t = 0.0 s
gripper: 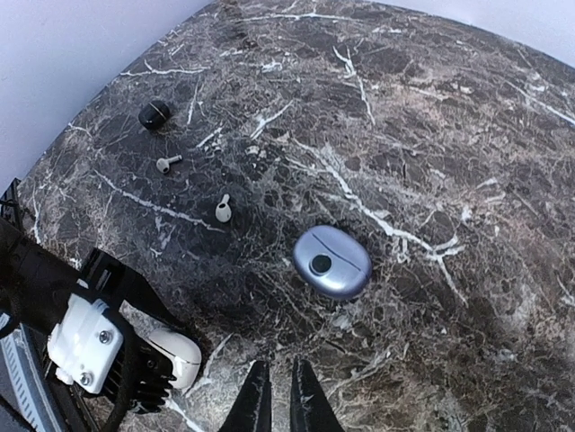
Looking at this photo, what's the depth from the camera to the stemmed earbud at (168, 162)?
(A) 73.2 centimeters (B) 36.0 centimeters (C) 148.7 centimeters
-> B
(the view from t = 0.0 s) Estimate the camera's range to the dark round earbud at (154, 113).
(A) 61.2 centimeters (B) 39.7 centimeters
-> B
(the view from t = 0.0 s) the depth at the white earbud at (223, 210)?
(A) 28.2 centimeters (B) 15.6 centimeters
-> A
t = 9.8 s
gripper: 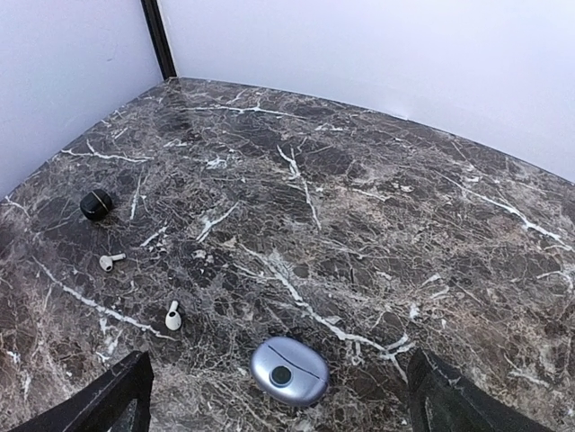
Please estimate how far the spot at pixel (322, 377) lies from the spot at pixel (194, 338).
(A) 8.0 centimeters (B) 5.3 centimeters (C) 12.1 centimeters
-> C
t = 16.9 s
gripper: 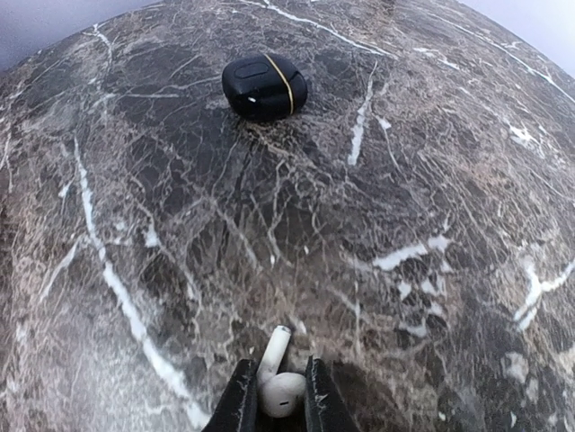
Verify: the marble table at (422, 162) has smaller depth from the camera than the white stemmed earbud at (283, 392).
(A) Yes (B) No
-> B
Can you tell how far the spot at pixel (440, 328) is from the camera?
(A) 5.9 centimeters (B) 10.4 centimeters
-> B
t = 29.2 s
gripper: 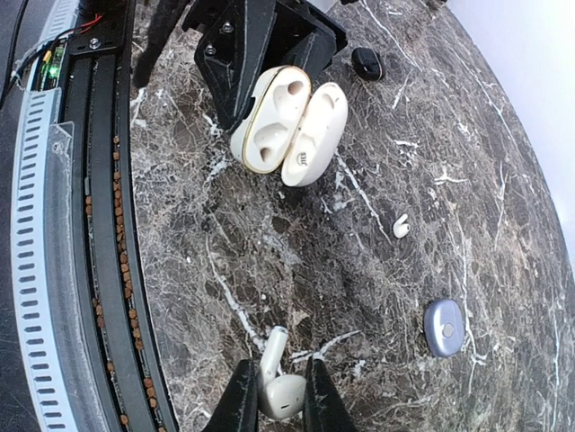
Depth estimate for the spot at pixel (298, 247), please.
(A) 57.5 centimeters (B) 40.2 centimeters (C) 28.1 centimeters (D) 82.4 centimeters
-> C
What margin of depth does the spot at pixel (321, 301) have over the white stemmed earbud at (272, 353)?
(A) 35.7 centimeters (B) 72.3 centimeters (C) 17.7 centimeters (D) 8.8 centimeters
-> C
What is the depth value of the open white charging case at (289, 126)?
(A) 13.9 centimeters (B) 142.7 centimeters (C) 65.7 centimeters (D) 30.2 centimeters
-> A
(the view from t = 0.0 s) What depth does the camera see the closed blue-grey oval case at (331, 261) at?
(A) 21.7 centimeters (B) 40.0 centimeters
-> A
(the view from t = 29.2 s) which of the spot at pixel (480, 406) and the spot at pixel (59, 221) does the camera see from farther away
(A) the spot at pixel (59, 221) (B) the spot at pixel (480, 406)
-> B
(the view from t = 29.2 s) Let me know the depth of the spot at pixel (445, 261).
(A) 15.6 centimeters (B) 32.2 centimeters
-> B
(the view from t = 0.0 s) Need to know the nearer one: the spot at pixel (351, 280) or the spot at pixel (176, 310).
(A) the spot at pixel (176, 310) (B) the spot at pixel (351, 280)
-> B
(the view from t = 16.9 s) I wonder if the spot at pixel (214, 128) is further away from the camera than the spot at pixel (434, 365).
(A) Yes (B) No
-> A
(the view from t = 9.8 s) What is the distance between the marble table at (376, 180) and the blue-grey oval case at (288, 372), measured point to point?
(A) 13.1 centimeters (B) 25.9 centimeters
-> B
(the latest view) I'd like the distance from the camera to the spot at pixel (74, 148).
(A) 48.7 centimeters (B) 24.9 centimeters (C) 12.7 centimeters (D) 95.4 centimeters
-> B
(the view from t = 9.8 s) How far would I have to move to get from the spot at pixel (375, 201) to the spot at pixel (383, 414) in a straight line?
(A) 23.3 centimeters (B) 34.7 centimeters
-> A
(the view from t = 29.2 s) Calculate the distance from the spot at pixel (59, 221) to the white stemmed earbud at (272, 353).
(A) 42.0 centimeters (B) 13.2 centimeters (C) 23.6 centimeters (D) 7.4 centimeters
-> C
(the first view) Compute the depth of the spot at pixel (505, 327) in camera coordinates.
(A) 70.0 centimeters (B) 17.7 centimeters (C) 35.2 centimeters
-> B
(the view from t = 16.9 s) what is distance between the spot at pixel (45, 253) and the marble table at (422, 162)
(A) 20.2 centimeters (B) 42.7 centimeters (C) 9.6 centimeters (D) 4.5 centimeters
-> A
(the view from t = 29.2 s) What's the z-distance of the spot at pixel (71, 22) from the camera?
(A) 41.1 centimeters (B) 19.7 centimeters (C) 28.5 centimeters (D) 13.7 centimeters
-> C
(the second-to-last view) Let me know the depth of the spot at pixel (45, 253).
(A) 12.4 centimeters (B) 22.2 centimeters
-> A
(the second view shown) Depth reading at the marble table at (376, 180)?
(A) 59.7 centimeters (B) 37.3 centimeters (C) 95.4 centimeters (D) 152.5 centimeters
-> B
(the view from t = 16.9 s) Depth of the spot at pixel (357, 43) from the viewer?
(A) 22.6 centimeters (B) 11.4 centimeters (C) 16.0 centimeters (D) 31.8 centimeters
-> A
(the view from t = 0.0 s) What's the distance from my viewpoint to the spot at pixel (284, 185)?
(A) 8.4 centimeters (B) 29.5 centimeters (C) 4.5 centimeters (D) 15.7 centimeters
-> B
